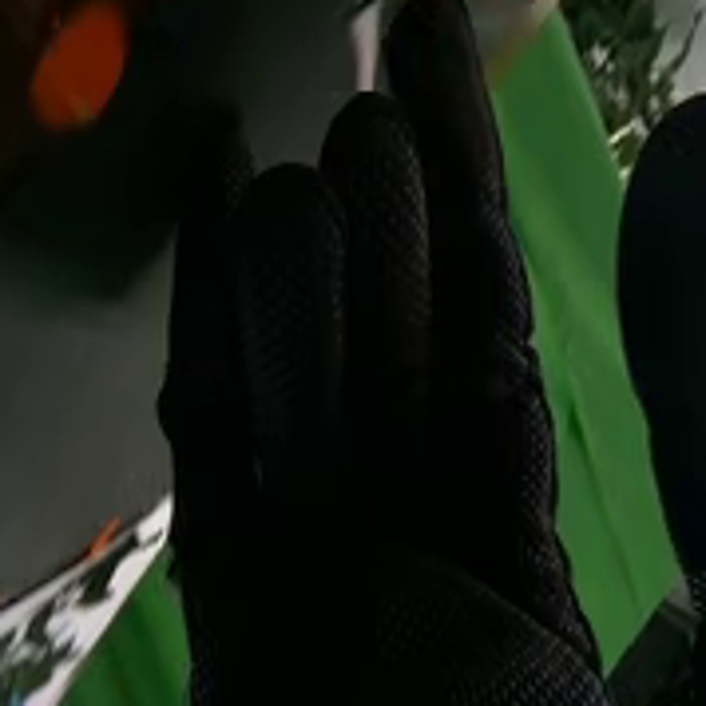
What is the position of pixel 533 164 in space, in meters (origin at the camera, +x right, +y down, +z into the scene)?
(0.580, -0.340, 1.396)

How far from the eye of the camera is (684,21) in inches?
100.74

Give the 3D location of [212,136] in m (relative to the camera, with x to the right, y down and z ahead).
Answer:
(-0.034, -0.030, 0.112)

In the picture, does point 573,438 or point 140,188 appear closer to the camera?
point 140,188

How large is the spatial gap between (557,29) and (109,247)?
155.9 centimetres

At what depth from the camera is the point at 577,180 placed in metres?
1.385

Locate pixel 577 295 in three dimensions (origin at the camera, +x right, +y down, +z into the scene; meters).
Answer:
(0.726, -0.105, 1.401)

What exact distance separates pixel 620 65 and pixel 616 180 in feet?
5.356

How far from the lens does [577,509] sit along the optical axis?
1421mm

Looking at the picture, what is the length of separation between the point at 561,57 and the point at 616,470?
0.771 m

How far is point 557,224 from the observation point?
55.00 inches

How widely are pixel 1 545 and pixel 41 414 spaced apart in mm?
44

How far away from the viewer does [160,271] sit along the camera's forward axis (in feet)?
0.438

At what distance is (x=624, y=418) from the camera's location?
4.582ft

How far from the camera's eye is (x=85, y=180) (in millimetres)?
90

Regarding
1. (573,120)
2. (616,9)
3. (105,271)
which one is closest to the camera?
(105,271)

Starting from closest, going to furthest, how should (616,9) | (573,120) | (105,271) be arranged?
(105,271)
(573,120)
(616,9)

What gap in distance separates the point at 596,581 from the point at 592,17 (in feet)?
6.668

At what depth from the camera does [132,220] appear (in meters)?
0.109

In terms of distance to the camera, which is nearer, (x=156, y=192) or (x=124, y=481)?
(x=156, y=192)

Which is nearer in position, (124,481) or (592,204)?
(124,481)

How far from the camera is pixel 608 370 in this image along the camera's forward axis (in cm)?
139.9

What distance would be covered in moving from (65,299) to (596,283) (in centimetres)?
154.9
